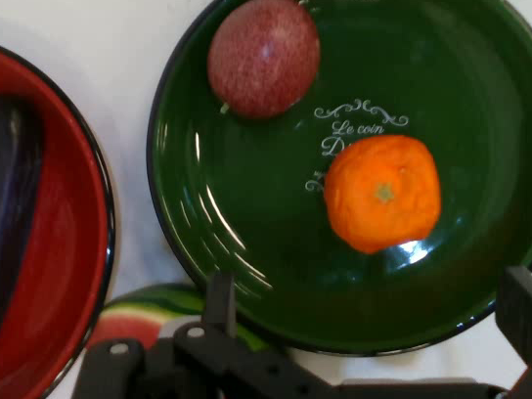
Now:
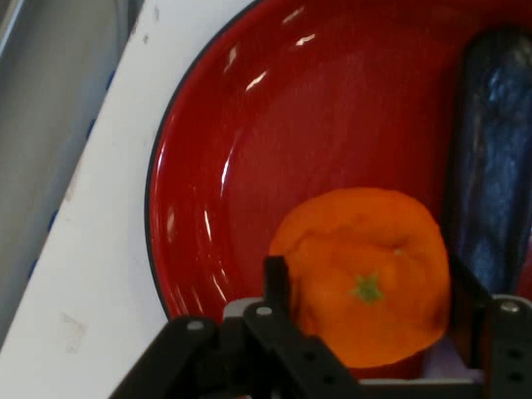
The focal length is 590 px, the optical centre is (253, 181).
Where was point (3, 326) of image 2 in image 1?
out of view
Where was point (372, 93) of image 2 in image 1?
out of view
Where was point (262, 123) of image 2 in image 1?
out of view
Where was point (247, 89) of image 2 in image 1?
out of view
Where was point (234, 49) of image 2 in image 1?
out of view
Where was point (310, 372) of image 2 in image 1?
on the gripper
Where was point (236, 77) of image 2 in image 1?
out of view
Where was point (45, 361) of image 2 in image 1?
out of view
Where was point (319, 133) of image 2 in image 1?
out of view
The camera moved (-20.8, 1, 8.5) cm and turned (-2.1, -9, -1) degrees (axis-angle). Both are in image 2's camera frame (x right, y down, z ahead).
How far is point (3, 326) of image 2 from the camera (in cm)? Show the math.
Same point in image 1: out of view, so can't triangulate
Depth ≈ 65.3 cm
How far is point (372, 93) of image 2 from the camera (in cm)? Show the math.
Same point in image 1: out of view, so can't triangulate
Depth ≈ 31.6 cm
